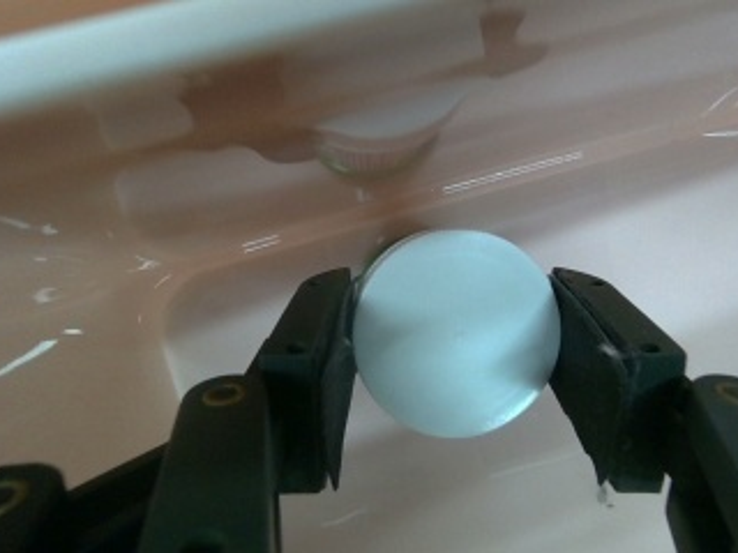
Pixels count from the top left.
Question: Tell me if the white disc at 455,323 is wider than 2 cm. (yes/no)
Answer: yes

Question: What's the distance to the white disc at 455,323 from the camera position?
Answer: Approximately 8.6 cm.

